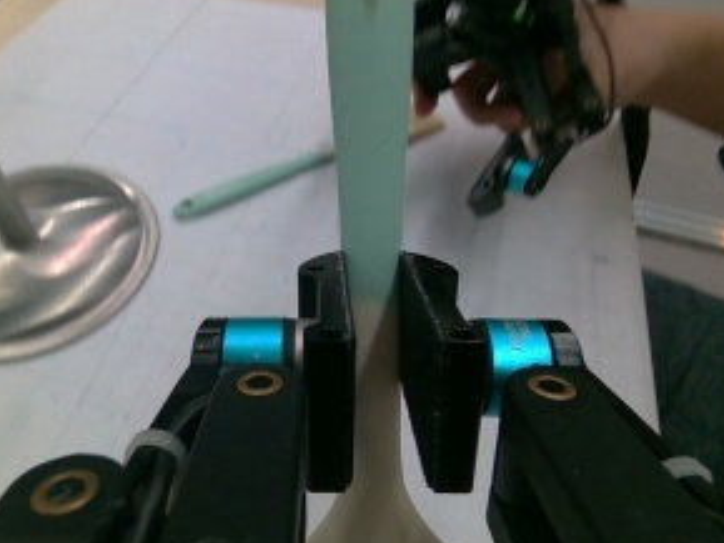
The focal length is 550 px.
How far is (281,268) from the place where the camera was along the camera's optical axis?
317mm

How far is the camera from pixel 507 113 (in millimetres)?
289

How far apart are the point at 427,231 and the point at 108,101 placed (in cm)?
26.1

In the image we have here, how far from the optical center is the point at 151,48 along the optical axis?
0.447 metres

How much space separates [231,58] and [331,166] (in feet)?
0.508

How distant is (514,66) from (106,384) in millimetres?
259

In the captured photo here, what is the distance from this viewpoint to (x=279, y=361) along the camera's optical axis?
0.251 feet

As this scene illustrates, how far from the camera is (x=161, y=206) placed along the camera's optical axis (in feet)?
1.117

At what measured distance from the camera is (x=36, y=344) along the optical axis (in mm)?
270

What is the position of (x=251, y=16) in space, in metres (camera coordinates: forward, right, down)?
(0.489, -0.101, -0.233)

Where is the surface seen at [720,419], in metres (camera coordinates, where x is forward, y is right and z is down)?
(0.368, 0.231, 0.096)

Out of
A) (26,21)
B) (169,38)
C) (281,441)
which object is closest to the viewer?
(281,441)

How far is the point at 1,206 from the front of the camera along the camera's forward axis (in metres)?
0.276

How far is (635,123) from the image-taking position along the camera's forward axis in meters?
0.423

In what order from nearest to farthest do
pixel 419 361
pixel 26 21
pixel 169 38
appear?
1. pixel 419 361
2. pixel 169 38
3. pixel 26 21

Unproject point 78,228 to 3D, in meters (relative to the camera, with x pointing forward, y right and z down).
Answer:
(0.316, -0.171, -0.026)

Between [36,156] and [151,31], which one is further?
[151,31]

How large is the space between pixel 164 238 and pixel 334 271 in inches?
10.21

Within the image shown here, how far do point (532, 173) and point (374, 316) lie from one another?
0.629 feet

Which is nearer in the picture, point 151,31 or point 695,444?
point 695,444

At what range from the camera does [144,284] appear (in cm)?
30.3

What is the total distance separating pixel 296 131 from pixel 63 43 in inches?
9.11

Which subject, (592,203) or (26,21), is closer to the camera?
(592,203)
